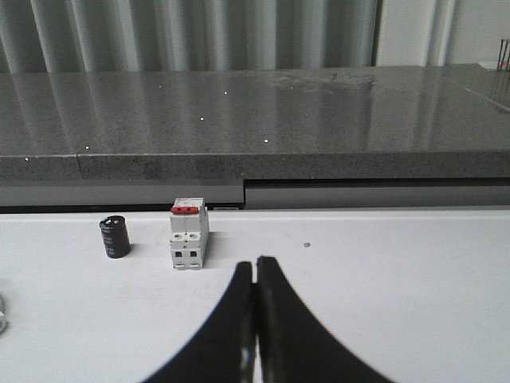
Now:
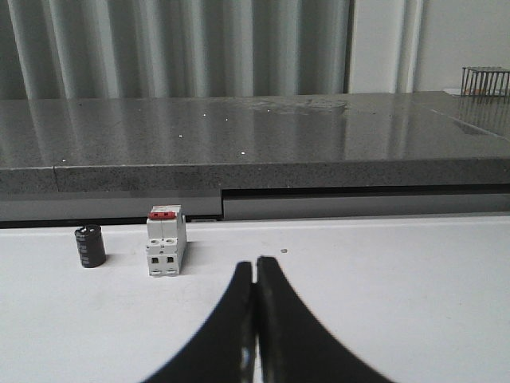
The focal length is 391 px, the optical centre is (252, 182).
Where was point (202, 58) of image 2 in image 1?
[222, 29]
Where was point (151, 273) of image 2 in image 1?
[175, 266]
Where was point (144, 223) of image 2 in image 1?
[168, 211]
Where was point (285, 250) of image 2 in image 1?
[308, 244]
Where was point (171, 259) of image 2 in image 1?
[194, 253]
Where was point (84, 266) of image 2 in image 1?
[109, 256]
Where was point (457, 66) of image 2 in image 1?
[493, 37]
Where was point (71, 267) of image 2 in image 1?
[97, 257]
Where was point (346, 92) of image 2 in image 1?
[374, 64]
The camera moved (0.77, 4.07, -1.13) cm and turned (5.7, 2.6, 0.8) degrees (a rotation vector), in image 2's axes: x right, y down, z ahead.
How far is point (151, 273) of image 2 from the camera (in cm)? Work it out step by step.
Same point in image 1: (175, 266)
Lens distortion: small
Without the rotation = (175, 266) rotated by (-5.7, -2.6, -0.8) degrees = (156, 310)
Shift in y = 310 - 273 = 37 px
Pixels from centre = 310 - 182 = 128 px
Depth = (focal length * move down - pixels from centre * move ahead) / shift = (391 * 4.07 - 128 * (-1.13)) / 37 = (1591.37 - (-144.64)) / 37 = 1736.01 / 37 = 46.9 cm
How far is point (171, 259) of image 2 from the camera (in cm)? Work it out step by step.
Same point in image 1: (194, 253)
Lens distortion: small
Without the rotation = (194, 253) rotated by (-5.7, -2.6, -0.8) degrees = (175, 296)
Shift in y = 296 - 259 = 37 px
Pixels from centre = 296 - 182 = 114 px
Depth = (focal length * move down - pixels from centre * move ahead) / shift = (391 * 4.07 - 114 * (-1.13)) / 37 = (1591.37 - (-128.82)) / 37 = 1720.19 / 37 = 46.5 cm
